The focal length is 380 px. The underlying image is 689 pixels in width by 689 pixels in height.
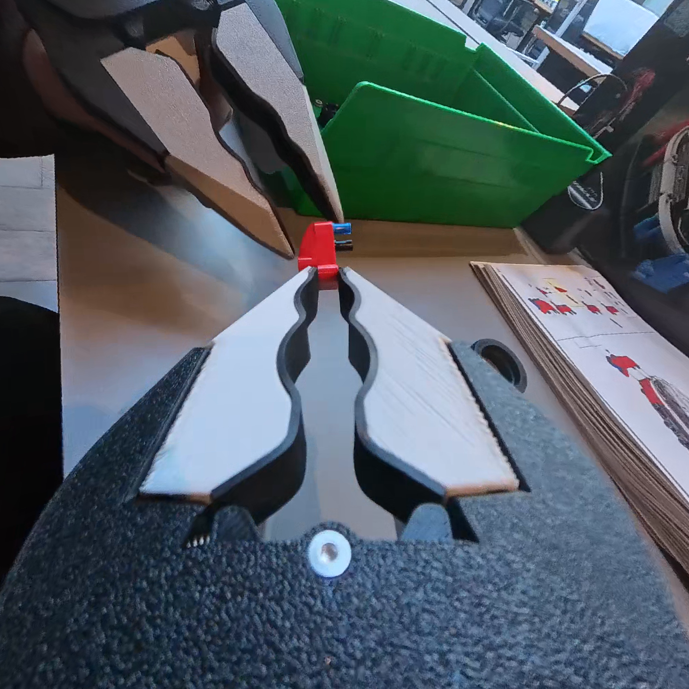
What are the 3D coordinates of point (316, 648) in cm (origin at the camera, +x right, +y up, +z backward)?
(-0.3, -3.4, -4.7)

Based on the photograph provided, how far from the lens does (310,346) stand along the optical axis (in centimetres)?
21.4

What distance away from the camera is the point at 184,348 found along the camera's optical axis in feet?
0.592

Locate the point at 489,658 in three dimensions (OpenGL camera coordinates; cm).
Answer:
(1.6, -3.5, -4.7)

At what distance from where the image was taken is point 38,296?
2.685 feet

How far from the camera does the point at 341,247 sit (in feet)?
0.528

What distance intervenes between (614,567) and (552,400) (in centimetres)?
24.5

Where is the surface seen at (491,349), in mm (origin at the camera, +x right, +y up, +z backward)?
(101, -1, -266)

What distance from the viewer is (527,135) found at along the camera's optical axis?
0.269 m

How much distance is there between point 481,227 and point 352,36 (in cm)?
22.7

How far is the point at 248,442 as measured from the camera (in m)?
0.073

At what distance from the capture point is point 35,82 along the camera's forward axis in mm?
172

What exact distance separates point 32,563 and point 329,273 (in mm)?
116

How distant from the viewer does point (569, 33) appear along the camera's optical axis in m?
3.171

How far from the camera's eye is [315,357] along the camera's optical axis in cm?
21.1

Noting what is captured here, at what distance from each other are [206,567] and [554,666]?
0.139ft

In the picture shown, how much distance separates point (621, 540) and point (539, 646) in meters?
0.025
